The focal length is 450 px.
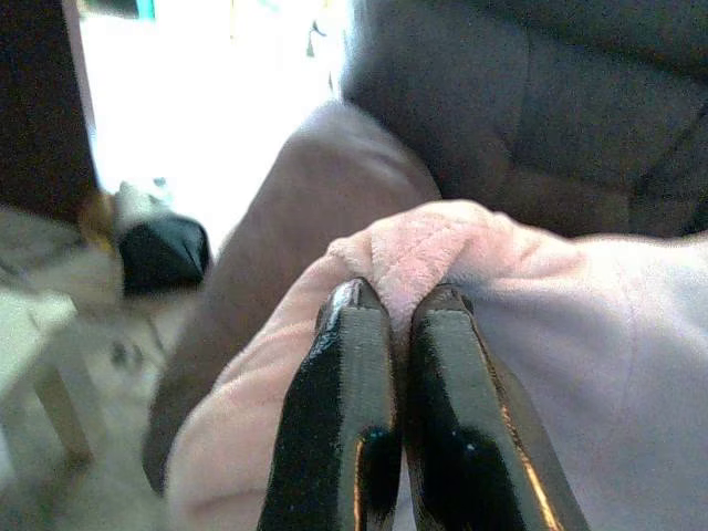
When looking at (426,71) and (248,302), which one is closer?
(248,302)

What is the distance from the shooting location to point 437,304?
80mm

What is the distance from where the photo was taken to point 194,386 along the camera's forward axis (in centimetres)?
30.0

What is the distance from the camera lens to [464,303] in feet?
0.271

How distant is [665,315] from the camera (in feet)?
0.351

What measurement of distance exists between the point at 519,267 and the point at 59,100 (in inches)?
42.87

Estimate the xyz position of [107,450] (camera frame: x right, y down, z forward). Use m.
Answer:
(-0.460, 0.344, 0.825)

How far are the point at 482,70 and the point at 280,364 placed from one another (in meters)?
0.653

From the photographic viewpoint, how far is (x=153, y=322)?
3.252ft

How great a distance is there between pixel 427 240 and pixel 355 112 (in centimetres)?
63.3

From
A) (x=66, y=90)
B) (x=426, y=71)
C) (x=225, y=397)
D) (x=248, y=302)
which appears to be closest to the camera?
(x=225, y=397)

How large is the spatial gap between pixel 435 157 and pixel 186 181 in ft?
2.174

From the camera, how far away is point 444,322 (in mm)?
73

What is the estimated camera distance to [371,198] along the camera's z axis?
0.504 m

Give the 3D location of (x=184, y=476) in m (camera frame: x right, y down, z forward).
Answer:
(-0.037, 0.046, 0.097)

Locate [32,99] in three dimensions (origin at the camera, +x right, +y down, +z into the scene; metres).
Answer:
(-0.668, -0.344, 0.921)

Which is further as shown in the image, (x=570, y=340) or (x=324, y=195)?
(x=324, y=195)

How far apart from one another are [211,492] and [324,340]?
1.93 inches

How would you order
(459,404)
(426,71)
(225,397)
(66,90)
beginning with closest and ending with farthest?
1. (459,404)
2. (225,397)
3. (426,71)
4. (66,90)

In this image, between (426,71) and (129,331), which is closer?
(426,71)

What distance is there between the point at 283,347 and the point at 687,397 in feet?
0.307

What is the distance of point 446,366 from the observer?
0.211 ft

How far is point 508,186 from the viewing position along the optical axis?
0.708 metres
